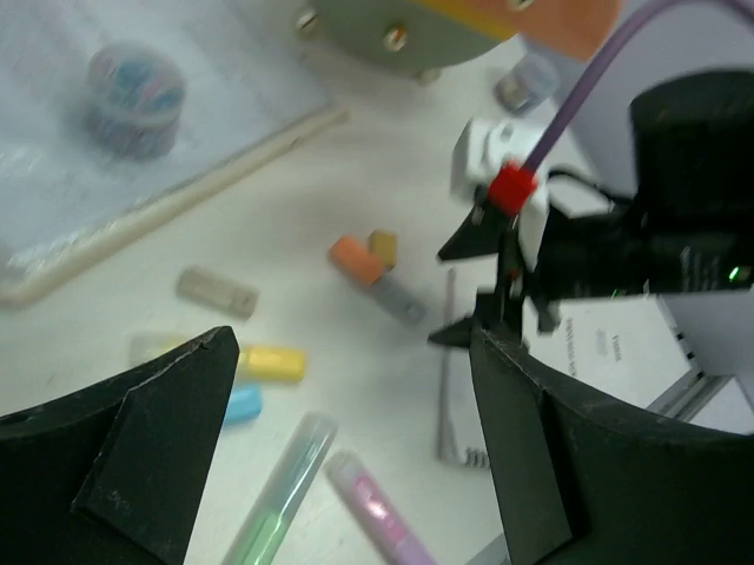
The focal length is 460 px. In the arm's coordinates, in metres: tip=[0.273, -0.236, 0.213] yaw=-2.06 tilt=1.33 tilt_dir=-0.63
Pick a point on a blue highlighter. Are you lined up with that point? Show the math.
Blue highlighter: pixel (244, 403)
Going straight down, the gripper lands at: (213, 414)
Gap right in the picture ≈ 0.015 m
Gap up in the picture ≈ 0.007 m
Picture right, in the arm's axes = (cos(yaw), sin(yaw)) = (cos(-2.06), sin(-2.06)) = (-0.470, -0.883)
Picture up, in the arm's axes = (-sin(yaw), cos(yaw)) = (0.883, -0.470)
Move = gap right × picture right + gap up × picture up = 0.015 × (-0.470, -0.883) + 0.007 × (0.883, -0.470) = (-0.001, -0.017) m
Goal = tip + move = (0.273, -0.236) + (-0.001, -0.017) = (0.272, -0.253) m
Length of the move = √((-0.001)² + (-0.017)²) = 0.017 m
Lined up (within 0.02 m)? 0.017 < 0.02, so yes
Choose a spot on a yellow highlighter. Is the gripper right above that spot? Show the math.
Yellow highlighter: pixel (263, 364)
Going straight down, the gripper lands at: (213, 414)
Gap right in the picture ≈ 0.026 m
Gap up in the picture ≈ 0.034 m
Picture right, in the arm's axes = (cos(yaw), sin(yaw)) = (cos(-2.06), sin(-2.06)) = (-0.470, -0.883)
Picture up, in the arm's axes = (-sin(yaw), cos(yaw)) = (0.883, -0.470)
Move = gap right × picture right + gap up × picture up = 0.026 × (-0.470, -0.883) + 0.034 × (0.883, -0.470) = (0.018, -0.039) m
Goal = tip + move = (0.273, -0.236) + (0.018, -0.039) = (0.291, -0.275) m
Length of the move = √(0.018² + (-0.039)²) = 0.043 m
Lined up (within 0.02 m)? 0.043 ≥ 0.02, so no
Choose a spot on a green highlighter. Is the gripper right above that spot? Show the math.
Green highlighter: pixel (263, 532)
Going straight down, the gripper lands at: (213, 414)
Gap right in the picture ≈ 0.038 m
Gap up in the picture ≈ -0.071 m
Picture right, in the arm's axes = (cos(yaw), sin(yaw)) = (cos(-2.06), sin(-2.06)) = (-0.470, -0.883)
Picture up, in the arm's axes = (-sin(yaw), cos(yaw)) = (0.883, -0.470)
Move = gap right × picture right + gap up × picture up = 0.038 × (-0.470, -0.883) + (-0.071) × (0.883, -0.470) = (-0.081, 0.000) m
Goal = tip + move = (0.273, -0.236) + (-0.081, 0.000) = (0.192, -0.236) m
Length of the move = √((-0.081)² + 0.000²) = 0.081 m
Lined up (within 0.02 m)? 0.081 ≥ 0.02, so no
